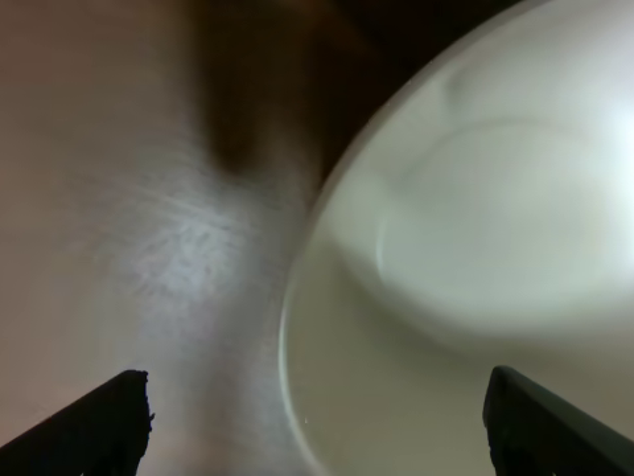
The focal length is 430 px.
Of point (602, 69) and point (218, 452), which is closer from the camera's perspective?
point (602, 69)

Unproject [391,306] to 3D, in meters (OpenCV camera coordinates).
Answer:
(0.030, 0.028, 0.176)

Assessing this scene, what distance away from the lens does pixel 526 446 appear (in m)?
0.079

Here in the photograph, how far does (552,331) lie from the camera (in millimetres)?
186

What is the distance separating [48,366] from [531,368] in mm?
203

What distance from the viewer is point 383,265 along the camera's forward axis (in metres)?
0.169

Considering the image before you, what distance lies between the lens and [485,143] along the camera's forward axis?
0.154m

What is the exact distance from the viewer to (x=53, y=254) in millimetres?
155

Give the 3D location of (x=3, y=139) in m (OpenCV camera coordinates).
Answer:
(-0.104, -0.033, 0.139)

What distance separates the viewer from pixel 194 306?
168mm

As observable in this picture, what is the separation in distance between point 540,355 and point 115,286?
0.582 ft

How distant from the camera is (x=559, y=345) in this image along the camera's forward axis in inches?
7.22

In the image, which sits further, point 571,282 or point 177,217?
point 571,282

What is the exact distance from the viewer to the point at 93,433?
2.83 inches

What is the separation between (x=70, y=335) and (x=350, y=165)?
0.424 ft

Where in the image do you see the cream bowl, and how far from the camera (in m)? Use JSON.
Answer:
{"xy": [517, 251], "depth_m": 0.172}

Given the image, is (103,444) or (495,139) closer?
(103,444)
